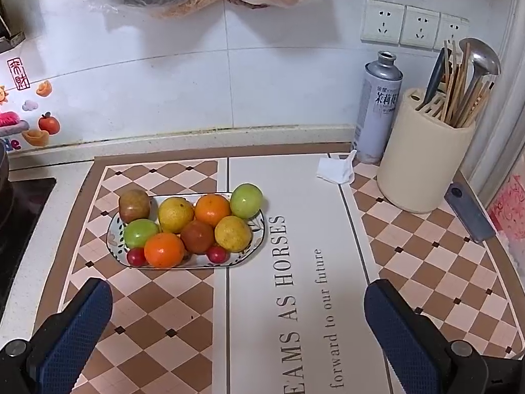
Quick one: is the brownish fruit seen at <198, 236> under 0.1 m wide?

Yes.

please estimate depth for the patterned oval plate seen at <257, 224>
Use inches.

Approximately 20.8 in.

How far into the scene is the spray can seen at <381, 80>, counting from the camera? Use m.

Approximately 0.513 m.

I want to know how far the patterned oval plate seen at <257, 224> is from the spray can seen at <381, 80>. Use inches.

Approximately 13.9 in.

